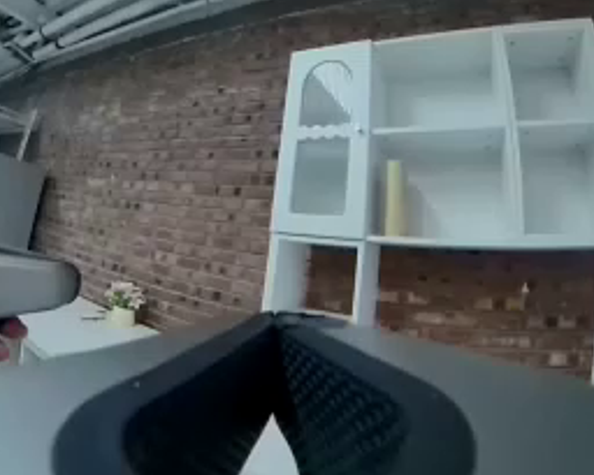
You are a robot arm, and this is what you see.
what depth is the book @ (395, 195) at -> The camera is 1.00 m from the book @ (395, 195).
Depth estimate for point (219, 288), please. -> 1.56 m.
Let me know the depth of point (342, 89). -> I'd say 1.06 m.
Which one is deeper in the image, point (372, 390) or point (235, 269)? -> Point (235, 269) is more distant.
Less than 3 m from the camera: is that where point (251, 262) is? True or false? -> true
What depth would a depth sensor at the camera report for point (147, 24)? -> Estimated at 1.96 m.
